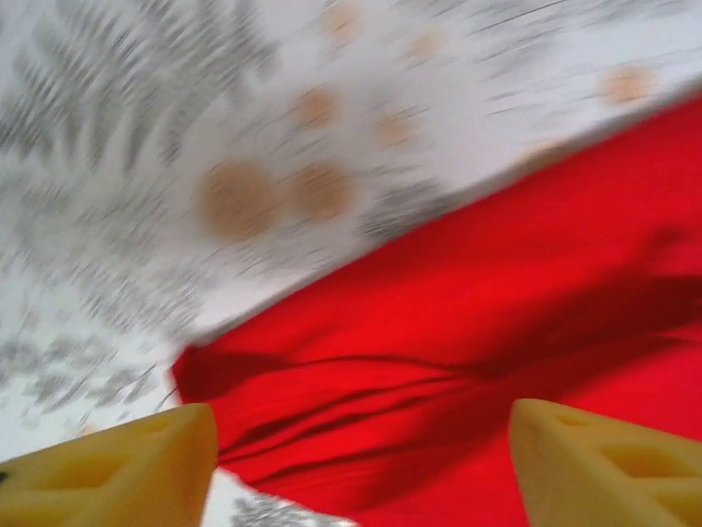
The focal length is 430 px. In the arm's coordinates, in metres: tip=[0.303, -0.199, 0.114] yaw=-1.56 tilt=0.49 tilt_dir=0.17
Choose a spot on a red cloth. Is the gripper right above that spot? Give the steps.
Red cloth: at (362, 397)
Going straight down, the gripper lands at: (379, 349)
Gap right in the image ≈ -0.007 m
Gap up in the image ≈ -0.022 m
Image right, in the arm's axes = (cos(yaw), sin(yaw)) = (cos(-1.56), sin(-1.56)) = (0.011, -1.000)
Image up, in the arm's axes = (-sin(yaw), cos(yaw)) = (1.000, 0.011)
Move = gap right × image right + gap up × image up = -0.007 × (0.011, -1.000) + (-0.022) × (1.000, 0.011) = (-0.022, 0.007) m
Target = tip + move = (0.303, -0.199) + (-0.022, 0.007) = (0.281, -0.192) m
Distance to move = √((-0.022)² + 0.007²) = 0.023 m
Lined up (within 0.02 m)? 0.023 ≥ 0.02, so no
